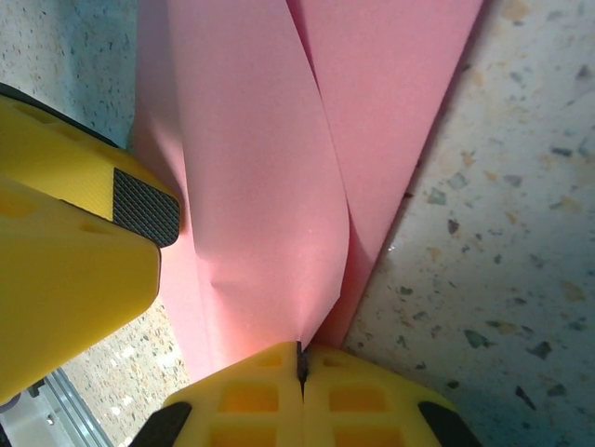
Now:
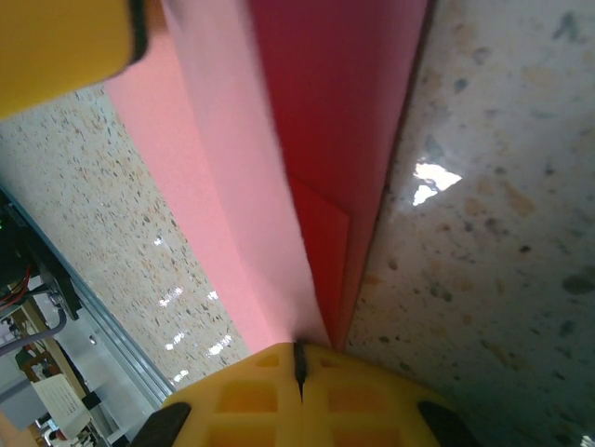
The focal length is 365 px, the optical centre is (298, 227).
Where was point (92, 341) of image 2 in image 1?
[49, 421]
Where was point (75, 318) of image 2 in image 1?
[35, 394]
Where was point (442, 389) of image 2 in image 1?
on the gripper
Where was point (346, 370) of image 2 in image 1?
on the gripper
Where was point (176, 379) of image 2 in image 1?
out of view
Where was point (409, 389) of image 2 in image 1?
on the gripper
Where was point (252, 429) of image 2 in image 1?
on the gripper
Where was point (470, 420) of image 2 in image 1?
on the gripper
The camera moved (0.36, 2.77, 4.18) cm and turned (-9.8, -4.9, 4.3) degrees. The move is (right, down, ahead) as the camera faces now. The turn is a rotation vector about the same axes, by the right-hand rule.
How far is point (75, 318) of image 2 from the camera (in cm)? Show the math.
In image 1: (35, 394)
Lens distortion: small
With the camera's turn undone = (35, 394) rotated by (9.8, 4.9, -4.3) degrees = (103, 333)
Disparity in x = 103 − 75 = 28 px
Pixels from centre = 103 − 298 = -195 px
Depth = (focal length × move right − pixels from centre × move ahead) / disparity = (365 × 0.36 − (-195) × 4.18) / 28 = (131.4 − (-815.1)) / 28 = 946.5 / 28 = 33.8 cm
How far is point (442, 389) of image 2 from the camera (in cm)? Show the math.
In image 1: it moves with the camera, so can't triangulate
Depth ≈ 6.7 cm
